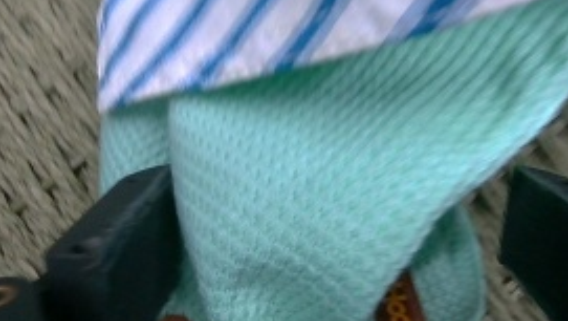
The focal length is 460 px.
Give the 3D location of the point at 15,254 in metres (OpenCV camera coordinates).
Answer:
(-0.080, 0.028, 0.138)

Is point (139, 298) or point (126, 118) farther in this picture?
point (126, 118)

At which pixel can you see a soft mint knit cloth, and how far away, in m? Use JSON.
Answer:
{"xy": [309, 217], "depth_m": 0.082}

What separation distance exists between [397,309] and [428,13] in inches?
2.22

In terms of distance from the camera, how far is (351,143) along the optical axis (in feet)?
0.267

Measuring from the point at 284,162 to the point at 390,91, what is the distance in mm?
23

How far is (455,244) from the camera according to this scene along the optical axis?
0.295 feet

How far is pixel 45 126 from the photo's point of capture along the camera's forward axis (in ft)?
0.464

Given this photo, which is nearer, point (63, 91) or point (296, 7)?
point (296, 7)

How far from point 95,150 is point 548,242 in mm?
121

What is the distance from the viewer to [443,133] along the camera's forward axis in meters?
0.076

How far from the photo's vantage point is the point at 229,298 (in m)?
0.077

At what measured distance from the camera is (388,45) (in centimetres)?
7.7

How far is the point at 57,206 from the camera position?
138 millimetres

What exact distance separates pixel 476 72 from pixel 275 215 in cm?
4.2

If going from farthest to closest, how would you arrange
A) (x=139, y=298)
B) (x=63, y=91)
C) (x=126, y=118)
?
(x=63, y=91) → (x=126, y=118) → (x=139, y=298)

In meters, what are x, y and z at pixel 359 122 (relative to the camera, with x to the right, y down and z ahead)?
(0.014, -0.007, 0.081)

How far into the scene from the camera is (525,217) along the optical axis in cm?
8.7
